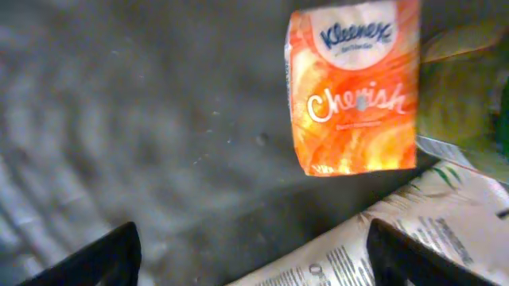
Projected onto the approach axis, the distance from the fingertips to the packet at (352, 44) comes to 4.4 centimetres.
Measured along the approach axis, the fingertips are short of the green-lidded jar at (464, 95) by 2.1 centimetres.
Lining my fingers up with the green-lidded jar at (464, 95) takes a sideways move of 7.7 centimetres right.
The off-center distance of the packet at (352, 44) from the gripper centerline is 4.1 centimetres right.
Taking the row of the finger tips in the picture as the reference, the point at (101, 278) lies below it.
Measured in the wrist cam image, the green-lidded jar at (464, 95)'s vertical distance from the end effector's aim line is 4.7 centimetres up.
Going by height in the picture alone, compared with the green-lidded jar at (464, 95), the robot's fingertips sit lower.
